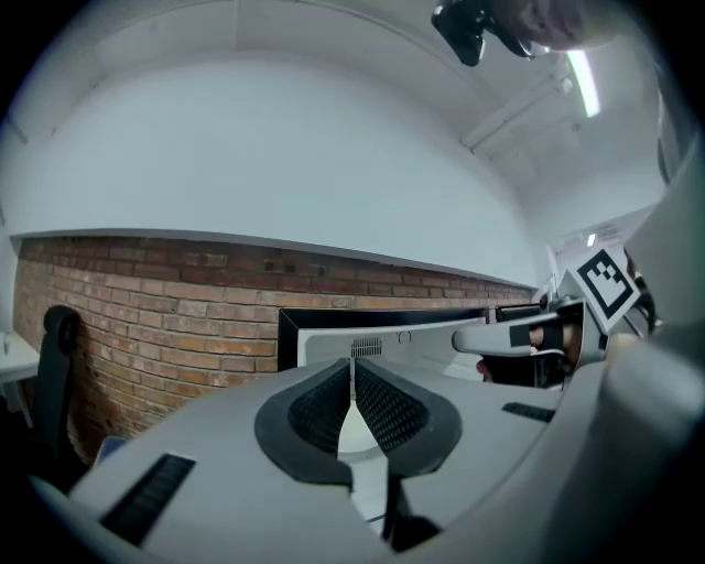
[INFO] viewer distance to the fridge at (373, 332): 20 cm
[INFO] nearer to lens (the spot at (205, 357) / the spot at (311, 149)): The spot at (205, 357)
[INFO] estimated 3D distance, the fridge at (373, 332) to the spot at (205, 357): 58 cm
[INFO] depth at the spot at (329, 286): 62 cm
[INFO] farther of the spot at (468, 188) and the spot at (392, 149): The spot at (468, 188)
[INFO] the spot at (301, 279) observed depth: 58 cm
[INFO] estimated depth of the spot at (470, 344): 13 cm
